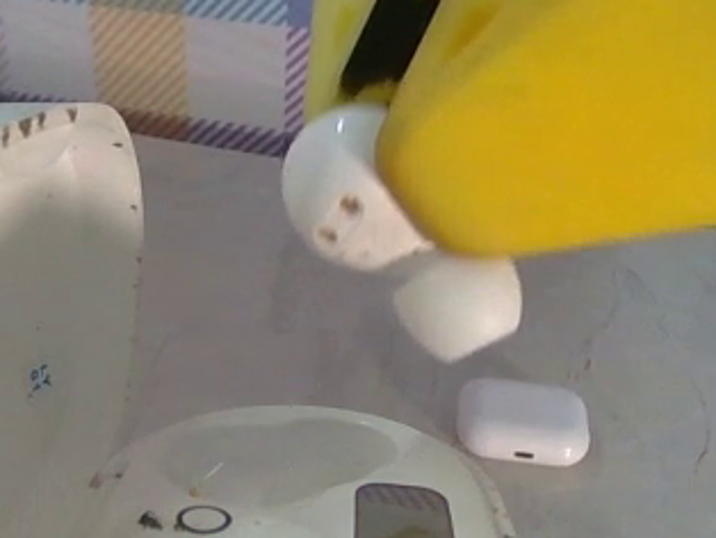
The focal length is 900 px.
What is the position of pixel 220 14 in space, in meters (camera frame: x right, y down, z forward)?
(-0.112, -0.205, 0.720)

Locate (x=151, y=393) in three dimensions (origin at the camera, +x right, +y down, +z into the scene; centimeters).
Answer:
(-10.3, 6.2, 43.9)

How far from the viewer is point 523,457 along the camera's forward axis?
0.412 meters

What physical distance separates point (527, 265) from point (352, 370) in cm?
15.9

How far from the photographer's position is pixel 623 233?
3.03 inches

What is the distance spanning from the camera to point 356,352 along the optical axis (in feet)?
1.572

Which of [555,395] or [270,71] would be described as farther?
[270,71]

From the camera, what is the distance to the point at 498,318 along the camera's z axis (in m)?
0.091

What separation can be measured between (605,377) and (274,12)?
0.397 metres

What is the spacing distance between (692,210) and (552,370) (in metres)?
0.416

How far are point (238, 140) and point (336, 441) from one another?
70.4cm

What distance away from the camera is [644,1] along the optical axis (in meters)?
0.063

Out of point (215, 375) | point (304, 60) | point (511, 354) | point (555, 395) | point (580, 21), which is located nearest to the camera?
point (580, 21)

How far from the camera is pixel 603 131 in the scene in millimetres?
70

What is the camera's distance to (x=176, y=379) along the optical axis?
1.476 feet

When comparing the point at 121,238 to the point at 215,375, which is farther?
the point at 215,375

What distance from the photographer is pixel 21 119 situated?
6.1 cm

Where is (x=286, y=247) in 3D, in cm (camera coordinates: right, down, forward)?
(-4.6, -1.4, 56.7)

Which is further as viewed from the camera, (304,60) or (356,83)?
(304,60)

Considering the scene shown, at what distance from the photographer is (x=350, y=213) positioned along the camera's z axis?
0.082 meters

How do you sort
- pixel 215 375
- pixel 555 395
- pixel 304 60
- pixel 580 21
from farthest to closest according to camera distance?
1. pixel 304 60
2. pixel 215 375
3. pixel 555 395
4. pixel 580 21

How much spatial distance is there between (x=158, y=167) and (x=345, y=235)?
593 mm

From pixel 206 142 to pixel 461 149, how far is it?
72.8cm
